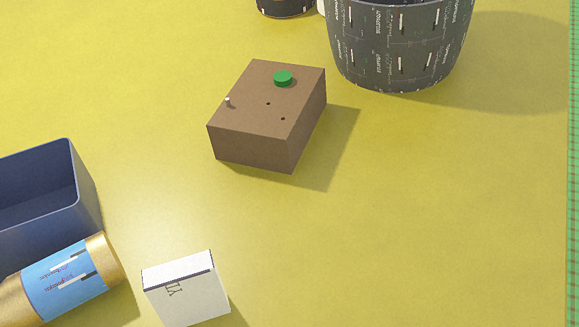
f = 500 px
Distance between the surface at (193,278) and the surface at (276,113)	19.4 cm
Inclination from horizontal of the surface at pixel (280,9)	90 degrees
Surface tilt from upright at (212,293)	0 degrees
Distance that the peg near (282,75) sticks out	0.7 cm
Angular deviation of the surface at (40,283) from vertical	66 degrees
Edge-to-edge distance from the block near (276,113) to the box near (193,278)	13.7 cm
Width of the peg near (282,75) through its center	1.9 cm
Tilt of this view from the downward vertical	44 degrees
